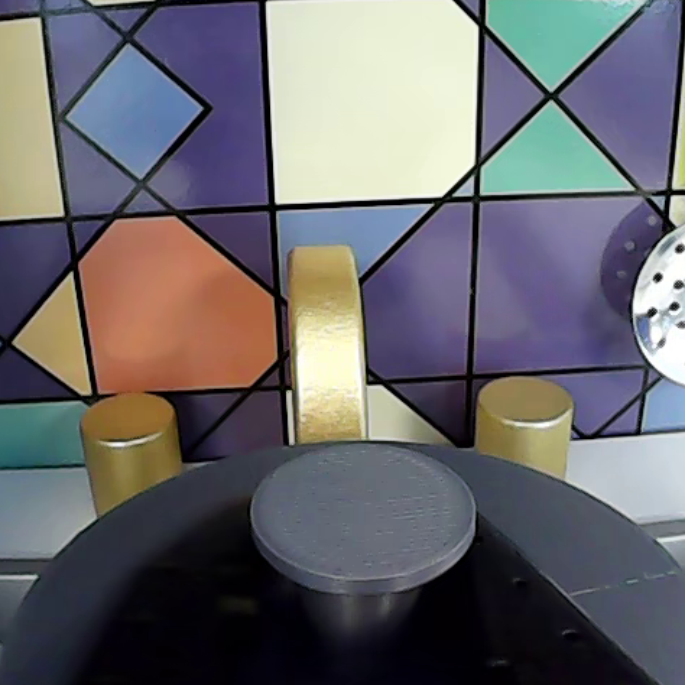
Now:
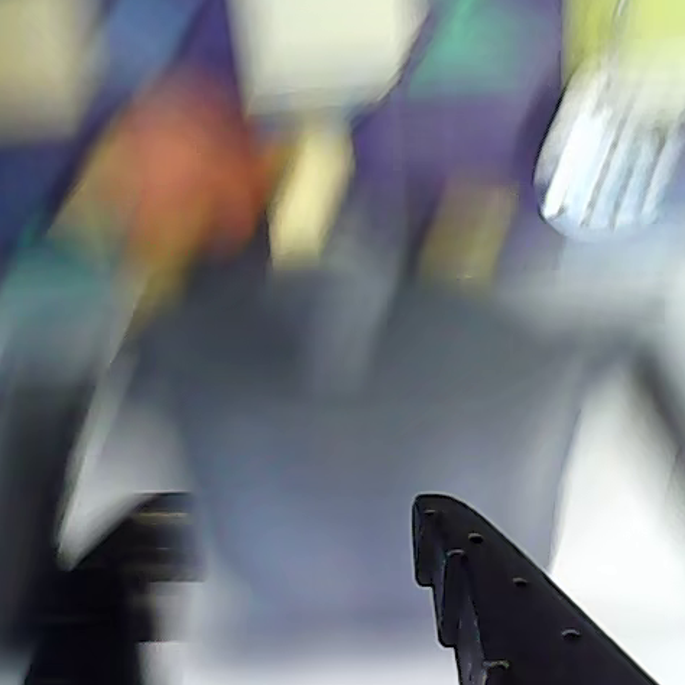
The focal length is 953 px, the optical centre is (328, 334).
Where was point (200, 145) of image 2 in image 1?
[175, 316]
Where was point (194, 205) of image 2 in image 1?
[164, 391]
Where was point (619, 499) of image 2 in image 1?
out of view
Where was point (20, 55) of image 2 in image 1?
out of view
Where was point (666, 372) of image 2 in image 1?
out of view
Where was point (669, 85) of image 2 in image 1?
out of view
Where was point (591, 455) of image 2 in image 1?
out of view
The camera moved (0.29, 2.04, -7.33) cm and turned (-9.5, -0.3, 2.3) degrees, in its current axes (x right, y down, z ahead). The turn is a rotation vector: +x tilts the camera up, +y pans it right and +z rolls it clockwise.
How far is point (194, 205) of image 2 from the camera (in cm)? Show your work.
Match in image 1: (164, 391)
Lens distortion: small
Corrected for the turn = (164, 391) rotated by (9.5, 0.3, -2.3) degrees = (168, 239)
Shift in y = 239 - 205 = 34 px
Pixels from centre = 239 - 334 = -95 px
Depth = (focal length × move down - pixels from centre × move ahead) / shift = (953 × 2.04 - (-95) × (-7.33)) / 34 = (1944.12 - 696.35) / 34 = 1247.77 / 34 = 36.7 cm
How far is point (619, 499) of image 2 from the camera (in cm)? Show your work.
Match in image 1: out of view, so can't triangulate
Depth by eye ≈ 26.7 cm
